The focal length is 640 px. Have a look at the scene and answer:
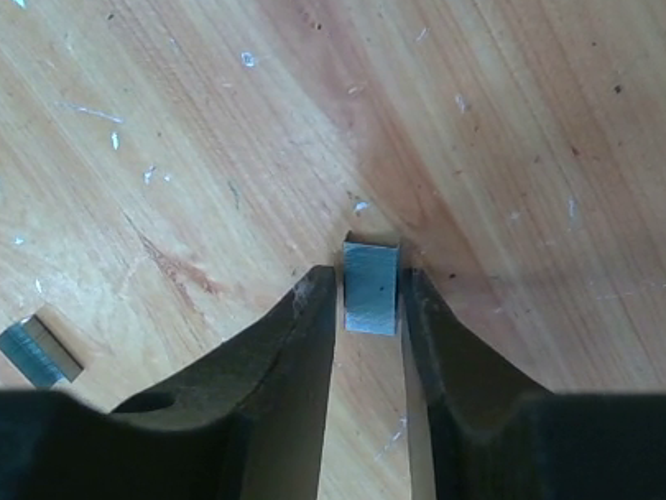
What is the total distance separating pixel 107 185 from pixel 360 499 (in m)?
0.115

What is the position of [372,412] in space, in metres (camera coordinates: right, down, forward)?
(0.011, 0.043, 0.176)

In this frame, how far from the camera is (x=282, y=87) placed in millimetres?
134

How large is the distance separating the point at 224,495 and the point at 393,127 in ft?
0.298

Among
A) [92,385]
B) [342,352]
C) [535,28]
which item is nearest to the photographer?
[535,28]

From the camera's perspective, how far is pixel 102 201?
0.162 m

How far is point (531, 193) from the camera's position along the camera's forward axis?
0.434ft

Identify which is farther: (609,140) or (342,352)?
(342,352)

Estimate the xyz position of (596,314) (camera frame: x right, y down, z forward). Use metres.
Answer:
(0.060, 0.015, 0.144)

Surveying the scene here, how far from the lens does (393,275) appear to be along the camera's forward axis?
14.7 centimetres

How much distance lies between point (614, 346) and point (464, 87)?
7.1 cm

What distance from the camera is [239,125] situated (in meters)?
0.142

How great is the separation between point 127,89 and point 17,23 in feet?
0.090

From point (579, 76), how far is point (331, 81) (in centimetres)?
5.0

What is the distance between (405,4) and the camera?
0.119 metres

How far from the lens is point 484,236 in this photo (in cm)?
14.0

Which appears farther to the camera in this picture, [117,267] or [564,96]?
[117,267]

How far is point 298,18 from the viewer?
4.95 inches

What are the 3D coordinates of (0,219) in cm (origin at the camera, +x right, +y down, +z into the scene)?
(-8.6, -0.8, 17.3)

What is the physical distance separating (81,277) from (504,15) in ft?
0.416

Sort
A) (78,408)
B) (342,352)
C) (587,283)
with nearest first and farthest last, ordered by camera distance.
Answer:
(78,408) → (587,283) → (342,352)

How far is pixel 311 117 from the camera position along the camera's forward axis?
0.136 metres

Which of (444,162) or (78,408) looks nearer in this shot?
(78,408)
